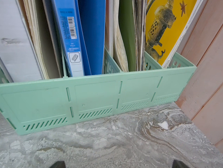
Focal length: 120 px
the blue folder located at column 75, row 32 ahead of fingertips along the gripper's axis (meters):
0.092
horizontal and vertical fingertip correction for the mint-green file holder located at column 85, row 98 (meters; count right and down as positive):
-0.054, -0.009
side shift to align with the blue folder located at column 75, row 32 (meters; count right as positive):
-0.054
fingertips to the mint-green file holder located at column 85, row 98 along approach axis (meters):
0.101
